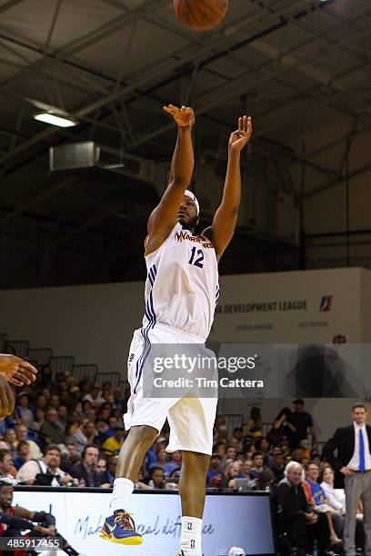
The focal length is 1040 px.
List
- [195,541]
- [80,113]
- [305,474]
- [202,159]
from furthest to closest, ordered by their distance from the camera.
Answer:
[202,159], [80,113], [305,474], [195,541]

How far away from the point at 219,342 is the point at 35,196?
266 inches

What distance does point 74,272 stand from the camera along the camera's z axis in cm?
3170

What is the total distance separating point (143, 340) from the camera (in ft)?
19.2

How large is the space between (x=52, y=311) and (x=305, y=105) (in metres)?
8.27

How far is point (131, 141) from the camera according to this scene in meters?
23.6

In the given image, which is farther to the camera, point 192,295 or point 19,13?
point 19,13

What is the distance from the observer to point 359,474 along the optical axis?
14.5m

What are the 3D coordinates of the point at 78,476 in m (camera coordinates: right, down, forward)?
(-1.47, 2.74, 14.38)

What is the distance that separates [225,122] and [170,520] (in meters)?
16.1

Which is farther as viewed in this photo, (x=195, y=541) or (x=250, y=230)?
(x=250, y=230)

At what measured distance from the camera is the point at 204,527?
12.5 m

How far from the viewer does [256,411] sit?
907 inches

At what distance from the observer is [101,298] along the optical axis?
26.2 metres

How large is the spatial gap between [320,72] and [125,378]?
8.66 m

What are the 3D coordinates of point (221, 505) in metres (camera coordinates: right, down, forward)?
(0.45, 2.82, 12.93)

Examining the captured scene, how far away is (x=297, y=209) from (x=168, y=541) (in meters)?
18.4

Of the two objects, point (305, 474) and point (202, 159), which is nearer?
point (305, 474)

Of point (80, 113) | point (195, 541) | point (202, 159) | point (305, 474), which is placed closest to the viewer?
point (195, 541)

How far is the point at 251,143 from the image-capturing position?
2725 centimetres

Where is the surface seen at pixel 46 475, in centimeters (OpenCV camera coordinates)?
(-171, 244, 1286)

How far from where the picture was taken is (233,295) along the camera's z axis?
24828 millimetres

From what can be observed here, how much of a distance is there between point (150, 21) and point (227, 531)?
36.3 feet
